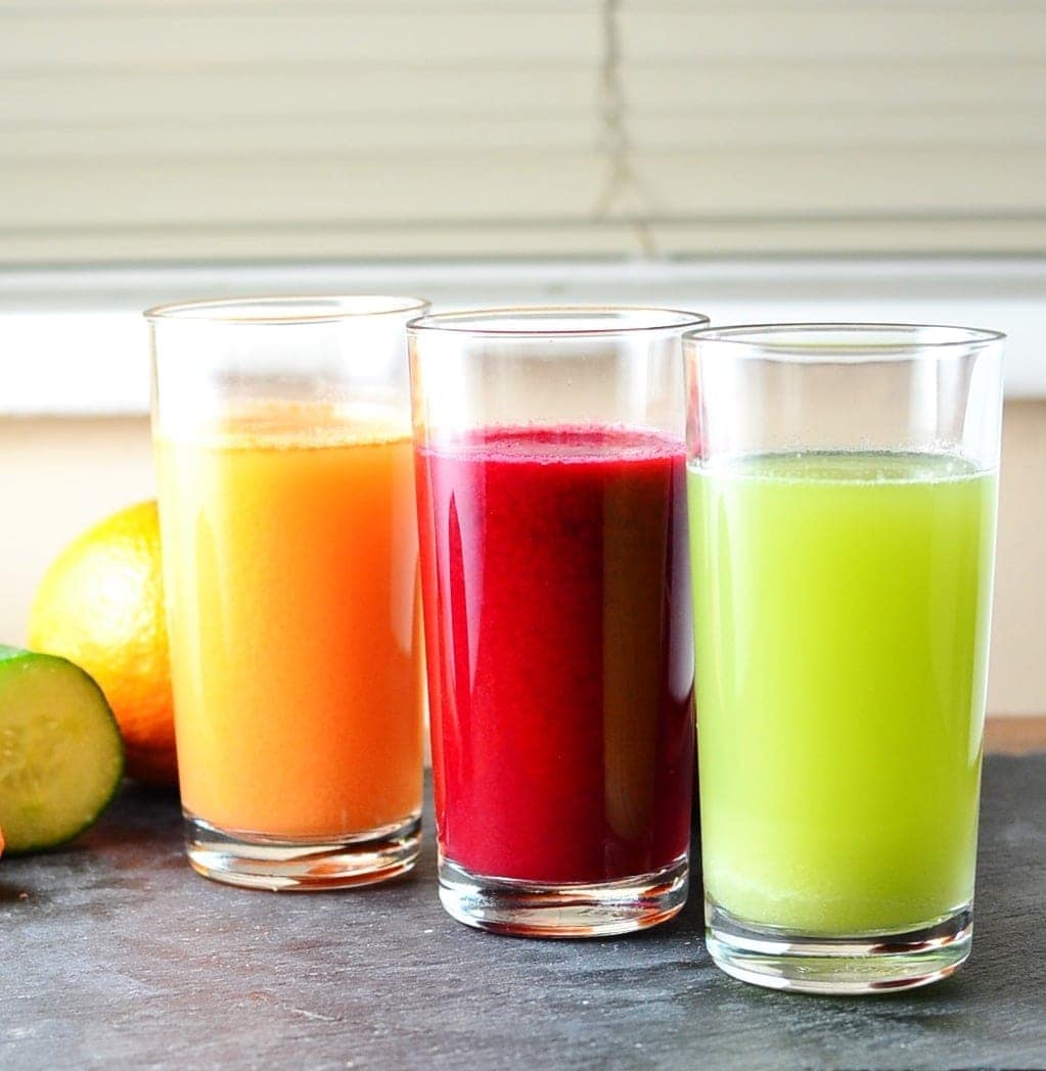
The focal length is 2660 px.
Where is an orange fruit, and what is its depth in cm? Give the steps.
Pixel: (117, 630)
Edges: (93, 527), (151, 782)
Apparent size = sqrt((151 - 93)^2 + (782 - 527)^2) = 262 px
True size: about 6.7 cm
Depth = focal length * true size / apparent size = 2660 * 6.7 / 262 = 68.0 cm
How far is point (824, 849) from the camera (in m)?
0.538
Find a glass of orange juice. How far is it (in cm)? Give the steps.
Pixel: (291, 584)
Edges: (274, 301), (309, 888)
Apparent size = sqrt((309 - 274)^2 + (888 - 301)^2) = 588 px
True size: about 13.6 cm
Depth = focal length * true size / apparent size = 2660 * 13.6 / 588 = 61.5 cm
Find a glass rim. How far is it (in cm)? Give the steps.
Pixel: (833, 339)
Edges: (683, 339), (1004, 339)
Apparent size = 1004 - 683 = 321 px
True size: about 6.5 cm
Depth = focal length * true size / apparent size = 2660 * 6.5 / 321 = 53.9 cm
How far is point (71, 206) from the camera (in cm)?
82.4
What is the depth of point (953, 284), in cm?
82.6
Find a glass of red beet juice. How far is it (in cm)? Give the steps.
Pixel: (557, 611)
Edges: (544, 312), (571, 933)
Apparent size = sqrt((571 - 544)^2 + (933 - 312)^2) = 622 px
True size: about 13.3 cm
Depth = focal length * true size / apparent size = 2660 * 13.3 / 622 = 56.9 cm
